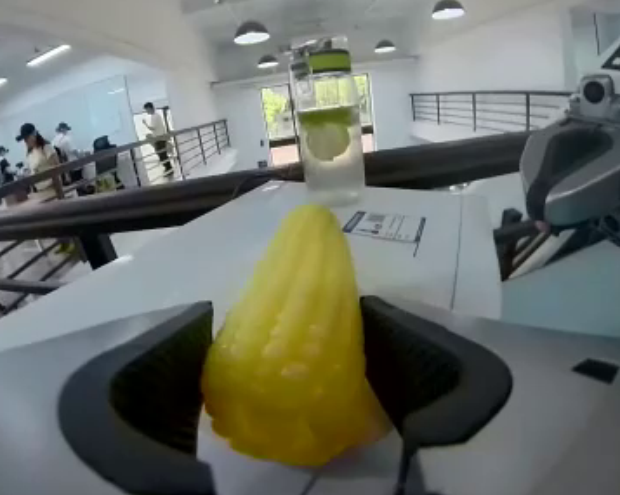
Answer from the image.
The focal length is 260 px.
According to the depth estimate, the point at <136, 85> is 11.6 feet from the camera.
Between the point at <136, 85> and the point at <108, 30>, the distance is 7.2 feet.
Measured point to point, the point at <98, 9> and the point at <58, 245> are 8.7 feet apart.
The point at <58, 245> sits 7.3 feet from the camera.
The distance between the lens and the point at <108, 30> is 5.5 feet.
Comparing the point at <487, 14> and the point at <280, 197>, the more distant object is the point at <487, 14>.
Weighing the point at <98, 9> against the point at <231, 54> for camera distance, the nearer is the point at <98, 9>.
